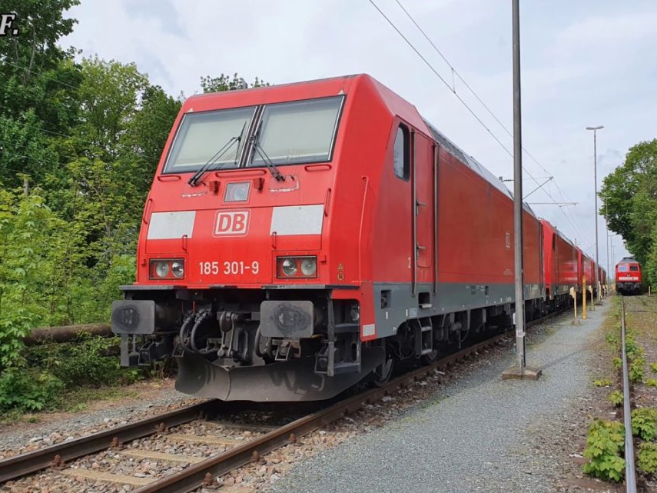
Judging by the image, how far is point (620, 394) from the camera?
23.0ft

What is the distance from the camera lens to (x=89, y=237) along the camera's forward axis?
1100 cm

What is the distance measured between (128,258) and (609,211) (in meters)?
61.0

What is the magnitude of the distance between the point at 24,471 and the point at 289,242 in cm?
284

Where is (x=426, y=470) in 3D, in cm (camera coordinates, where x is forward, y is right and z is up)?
(477, 79, -180)

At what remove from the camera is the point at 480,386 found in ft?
27.5

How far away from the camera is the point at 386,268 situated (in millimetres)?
6307

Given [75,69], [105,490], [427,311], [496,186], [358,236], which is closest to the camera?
[105,490]

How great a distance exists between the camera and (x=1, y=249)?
7.35 metres

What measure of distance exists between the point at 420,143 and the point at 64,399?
17.5ft

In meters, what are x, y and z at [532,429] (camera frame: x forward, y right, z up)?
(6.04, 2.09, -1.87)

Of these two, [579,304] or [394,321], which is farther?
[579,304]

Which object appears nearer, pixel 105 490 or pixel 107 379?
pixel 105 490

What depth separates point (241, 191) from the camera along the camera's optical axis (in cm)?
613

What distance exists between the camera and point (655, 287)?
14187mm

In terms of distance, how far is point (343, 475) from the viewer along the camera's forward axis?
15.2 ft

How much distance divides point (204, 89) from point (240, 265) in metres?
24.2

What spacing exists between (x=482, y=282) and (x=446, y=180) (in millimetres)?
2557

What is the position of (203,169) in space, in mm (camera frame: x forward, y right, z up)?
(6427, -1343, 825)

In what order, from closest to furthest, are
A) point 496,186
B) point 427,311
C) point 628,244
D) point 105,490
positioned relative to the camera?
point 105,490
point 427,311
point 496,186
point 628,244

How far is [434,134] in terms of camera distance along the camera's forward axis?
845cm

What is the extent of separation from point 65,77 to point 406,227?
2363cm

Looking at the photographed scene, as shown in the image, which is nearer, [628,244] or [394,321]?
[394,321]
